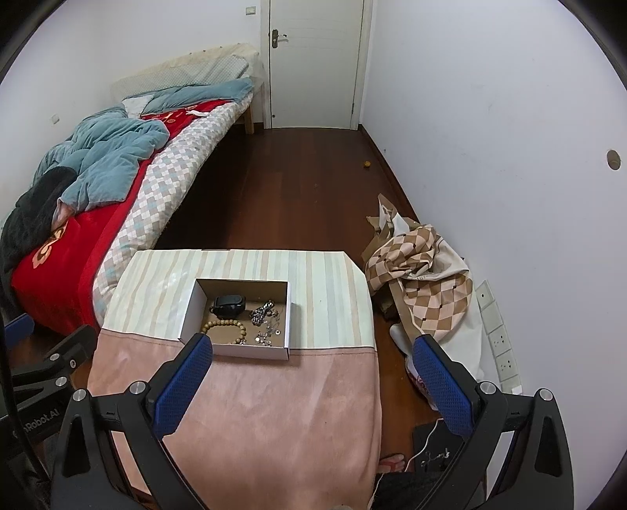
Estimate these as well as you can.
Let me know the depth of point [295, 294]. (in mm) Close to 462 millimeters.
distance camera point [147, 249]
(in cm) Point [147, 249] sits about 56.8 centimeters away.
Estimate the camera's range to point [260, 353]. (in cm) 35.1 centimeters from the camera.
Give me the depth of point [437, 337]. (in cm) Somewhere near 64.2 centimeters.
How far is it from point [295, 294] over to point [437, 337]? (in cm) Close to 47.7 centimeters.
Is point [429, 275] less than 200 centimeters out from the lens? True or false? True.
